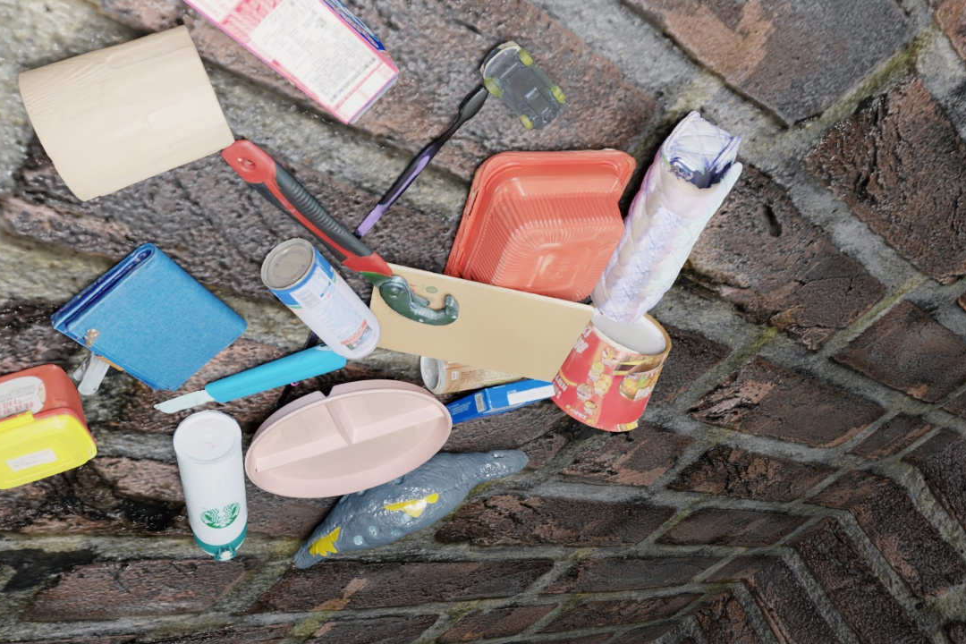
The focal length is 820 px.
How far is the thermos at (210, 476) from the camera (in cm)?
91.0
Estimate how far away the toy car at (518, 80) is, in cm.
66.5
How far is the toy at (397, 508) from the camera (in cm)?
109.3
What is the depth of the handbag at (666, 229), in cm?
81.0
